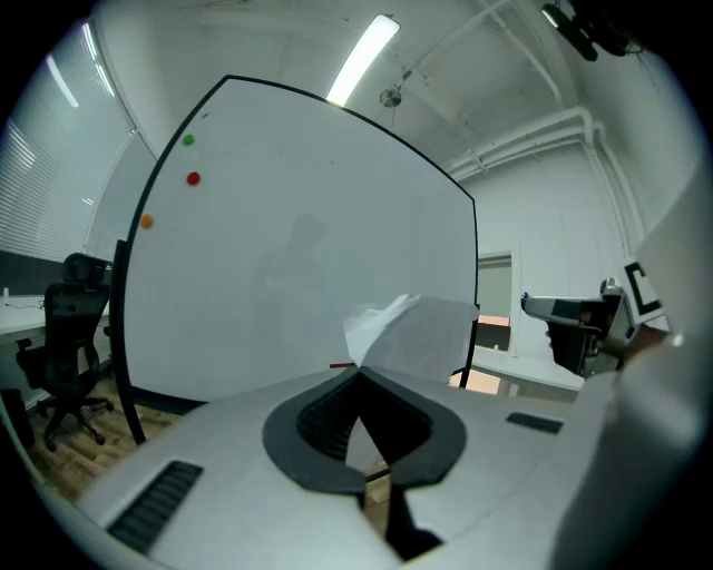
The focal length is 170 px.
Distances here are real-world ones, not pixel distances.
1. Based on this photo, what's the distance between the spot at <226, 320> and the spot at <263, 246>?
~16.8 cm
2. Based on this photo, what's the distance between the spot at <370, 207> and the spot at <339, 268>?
~19.9 cm
3. Based on this photo, what's the distance between the spot at <495, 287> and the spot at <440, 156>?
~208.1 cm
4. Tell me: the spot at <321, 271> or the spot at <370, 207>, which is nearer the camera?
The spot at <321, 271>
5. Distance of the spot at <263, 246> from the lens?
~32.0 cm
